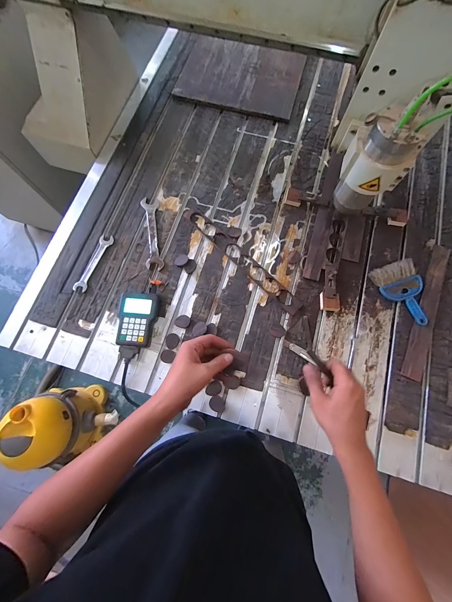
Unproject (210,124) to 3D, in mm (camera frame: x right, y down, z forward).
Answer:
(-54, -646, 923)

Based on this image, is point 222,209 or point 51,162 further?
point 51,162

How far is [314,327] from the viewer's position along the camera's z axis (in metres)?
0.711

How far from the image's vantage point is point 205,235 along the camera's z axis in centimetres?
79.9

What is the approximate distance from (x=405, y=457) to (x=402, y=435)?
4.8 centimetres

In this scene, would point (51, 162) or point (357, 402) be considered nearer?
point (357, 402)

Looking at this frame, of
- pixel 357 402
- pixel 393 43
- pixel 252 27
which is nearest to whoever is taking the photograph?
pixel 357 402

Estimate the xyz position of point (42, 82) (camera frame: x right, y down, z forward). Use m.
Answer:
(-0.561, -0.670, 0.782)

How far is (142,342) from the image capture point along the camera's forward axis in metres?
0.682

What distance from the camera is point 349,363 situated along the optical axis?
2.246ft

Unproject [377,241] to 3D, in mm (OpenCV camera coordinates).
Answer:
(470, -185, 782)

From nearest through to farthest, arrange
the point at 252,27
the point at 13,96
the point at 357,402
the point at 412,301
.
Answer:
the point at 357,402 < the point at 252,27 < the point at 412,301 < the point at 13,96

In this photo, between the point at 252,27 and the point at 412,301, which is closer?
the point at 252,27

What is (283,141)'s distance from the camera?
35.22 inches

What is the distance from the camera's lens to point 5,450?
0.948 meters

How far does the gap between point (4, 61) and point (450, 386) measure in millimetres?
1680

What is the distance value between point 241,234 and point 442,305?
2.011 ft

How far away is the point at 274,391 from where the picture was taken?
674 millimetres

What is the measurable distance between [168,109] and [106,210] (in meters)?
0.475

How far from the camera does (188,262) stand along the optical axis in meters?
0.766

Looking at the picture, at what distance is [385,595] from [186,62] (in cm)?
149.8

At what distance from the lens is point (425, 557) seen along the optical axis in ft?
3.295

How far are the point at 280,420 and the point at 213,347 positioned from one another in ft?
1.205
